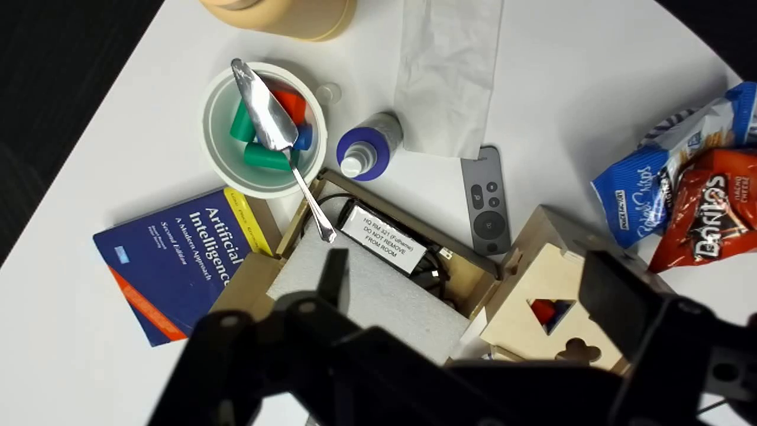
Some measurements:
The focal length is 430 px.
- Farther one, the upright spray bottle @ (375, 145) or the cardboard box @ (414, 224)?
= cardboard box
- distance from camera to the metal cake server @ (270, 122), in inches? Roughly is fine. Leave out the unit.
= 19
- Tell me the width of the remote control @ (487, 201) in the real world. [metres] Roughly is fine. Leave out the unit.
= 0.05
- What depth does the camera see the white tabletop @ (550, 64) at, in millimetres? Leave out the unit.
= 479
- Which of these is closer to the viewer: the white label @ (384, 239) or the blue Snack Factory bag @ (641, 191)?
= blue Snack Factory bag
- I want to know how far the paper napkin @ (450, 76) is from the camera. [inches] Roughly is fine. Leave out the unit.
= 20
